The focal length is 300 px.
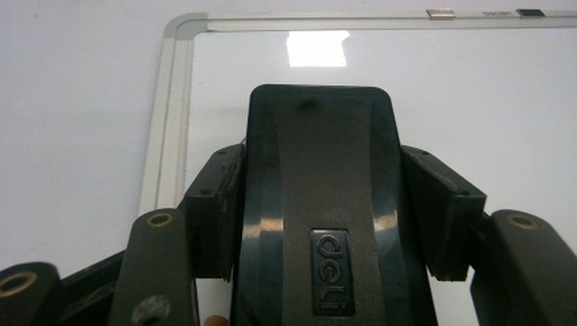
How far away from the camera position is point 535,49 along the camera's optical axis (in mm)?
193

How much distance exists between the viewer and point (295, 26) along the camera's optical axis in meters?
0.187

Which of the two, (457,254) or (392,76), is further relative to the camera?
(392,76)

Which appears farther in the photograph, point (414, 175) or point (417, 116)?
point (417, 116)

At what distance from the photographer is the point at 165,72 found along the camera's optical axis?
0.157 metres

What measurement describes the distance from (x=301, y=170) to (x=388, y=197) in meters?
0.026

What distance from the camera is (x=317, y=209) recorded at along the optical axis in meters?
0.081

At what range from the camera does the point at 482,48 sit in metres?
0.190

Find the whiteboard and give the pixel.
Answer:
(476,102)

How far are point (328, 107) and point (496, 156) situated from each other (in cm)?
10.7

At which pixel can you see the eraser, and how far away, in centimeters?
[320,204], 8.2 centimeters

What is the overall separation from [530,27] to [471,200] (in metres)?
0.211

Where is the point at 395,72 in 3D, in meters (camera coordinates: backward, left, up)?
(-0.174, -0.063, 0.054)

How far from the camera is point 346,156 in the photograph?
9.0cm

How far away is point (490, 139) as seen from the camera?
155 mm

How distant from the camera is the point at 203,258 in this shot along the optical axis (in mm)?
71

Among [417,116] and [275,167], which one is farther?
[417,116]

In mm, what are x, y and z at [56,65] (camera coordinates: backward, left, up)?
(-171, 136, 57)
